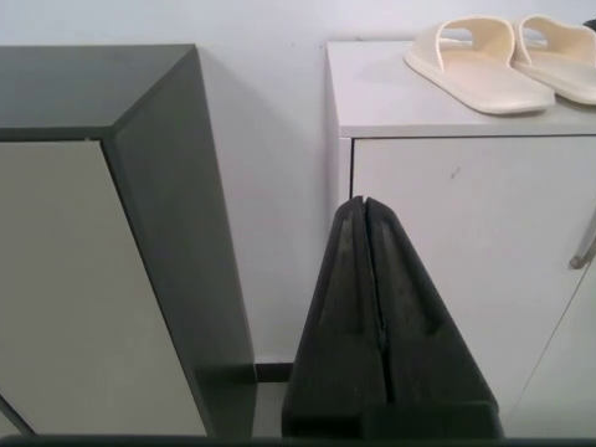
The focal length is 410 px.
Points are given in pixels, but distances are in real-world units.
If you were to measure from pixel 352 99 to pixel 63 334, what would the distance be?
39.6cm

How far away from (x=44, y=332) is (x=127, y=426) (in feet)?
0.66

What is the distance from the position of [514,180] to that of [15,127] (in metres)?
0.41

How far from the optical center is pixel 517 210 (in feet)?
1.14

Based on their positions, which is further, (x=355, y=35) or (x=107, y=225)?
(x=355, y=35)

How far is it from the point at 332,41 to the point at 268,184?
231 millimetres

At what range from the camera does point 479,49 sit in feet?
1.37

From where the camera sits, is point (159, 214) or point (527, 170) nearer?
point (527, 170)

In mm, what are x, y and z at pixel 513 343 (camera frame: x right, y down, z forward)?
(253, 141, 452)

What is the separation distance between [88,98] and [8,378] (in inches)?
14.25

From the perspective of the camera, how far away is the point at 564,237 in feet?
1.19

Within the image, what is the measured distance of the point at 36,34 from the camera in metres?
0.54

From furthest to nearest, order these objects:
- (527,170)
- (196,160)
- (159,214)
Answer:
(196,160) > (159,214) > (527,170)

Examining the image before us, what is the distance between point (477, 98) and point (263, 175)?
37.6 cm

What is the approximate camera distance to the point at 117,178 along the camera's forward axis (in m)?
0.35

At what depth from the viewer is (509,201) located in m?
0.34

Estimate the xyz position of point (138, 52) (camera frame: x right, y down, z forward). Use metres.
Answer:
(-0.189, -0.204, 0.502)

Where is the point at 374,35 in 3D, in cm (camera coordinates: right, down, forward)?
(9.8, -24.1, 51.5)

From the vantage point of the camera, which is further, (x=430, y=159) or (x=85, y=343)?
(x=85, y=343)

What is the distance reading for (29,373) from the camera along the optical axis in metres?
0.51

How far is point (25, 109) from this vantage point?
365mm

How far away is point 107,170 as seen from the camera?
0.35 meters

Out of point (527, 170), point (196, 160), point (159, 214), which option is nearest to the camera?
point (527, 170)
